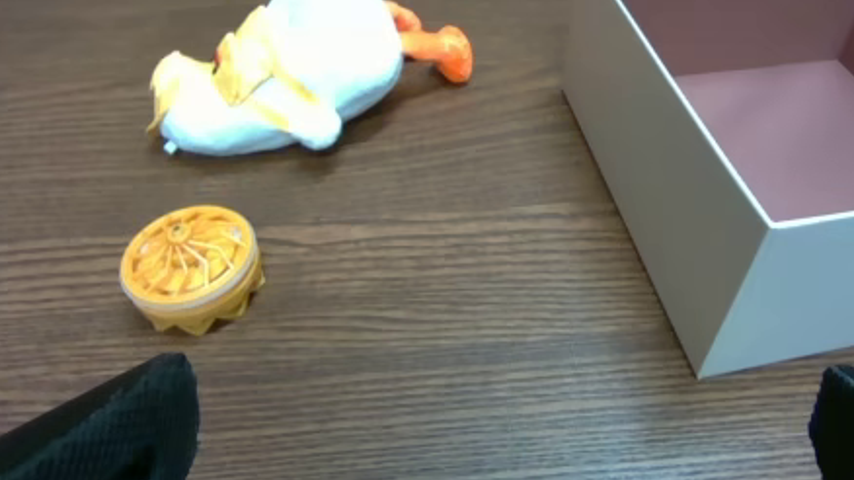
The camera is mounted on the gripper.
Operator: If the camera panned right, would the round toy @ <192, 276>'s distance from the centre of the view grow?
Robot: yes
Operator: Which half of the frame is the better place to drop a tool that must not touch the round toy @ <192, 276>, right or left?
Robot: right
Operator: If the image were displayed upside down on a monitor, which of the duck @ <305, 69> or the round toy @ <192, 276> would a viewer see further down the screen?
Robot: the duck
